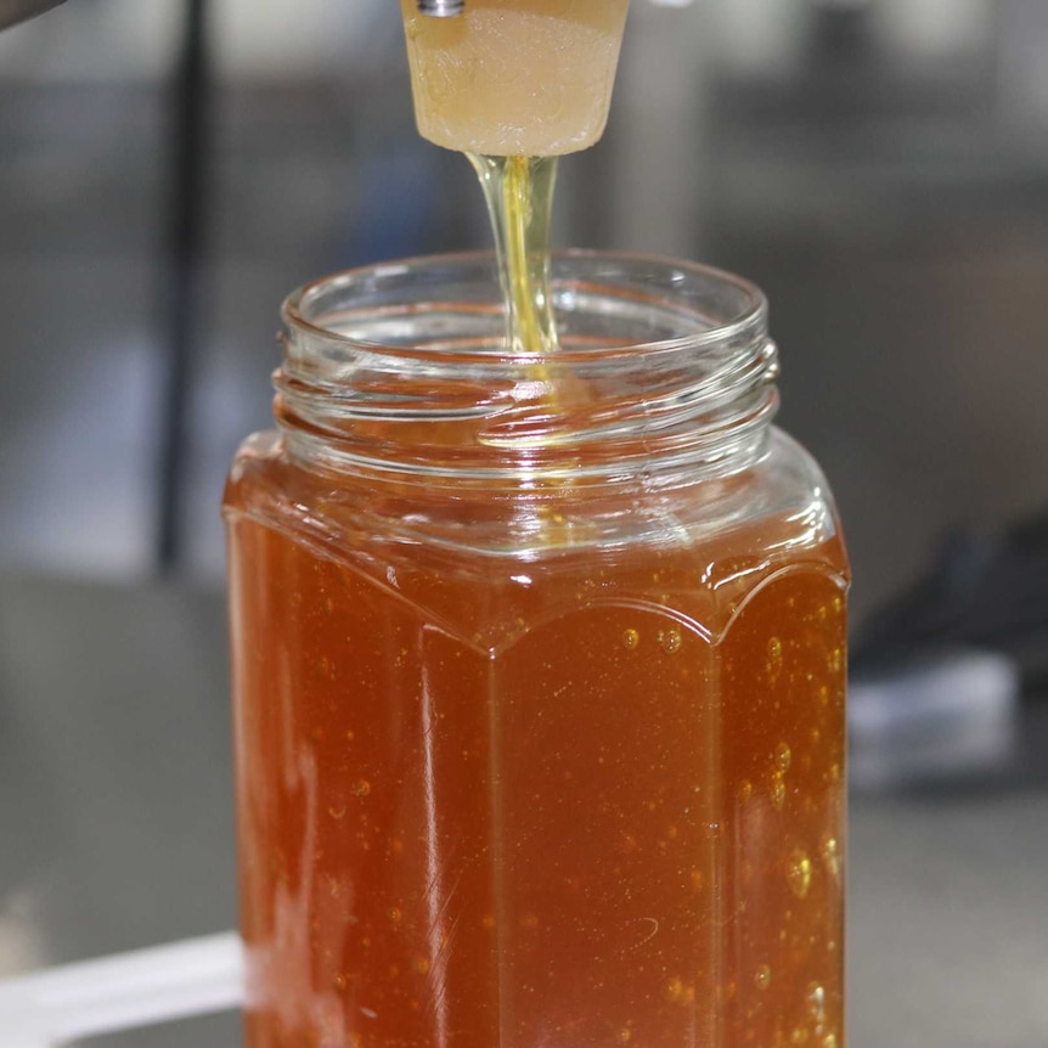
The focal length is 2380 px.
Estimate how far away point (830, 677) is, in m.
0.301
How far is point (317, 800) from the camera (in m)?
0.296
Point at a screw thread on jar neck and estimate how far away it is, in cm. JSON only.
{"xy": [490, 401], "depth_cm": 28.2}
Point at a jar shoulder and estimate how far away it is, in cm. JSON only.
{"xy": [550, 520], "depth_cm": 28.2}
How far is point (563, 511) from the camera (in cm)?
28.4
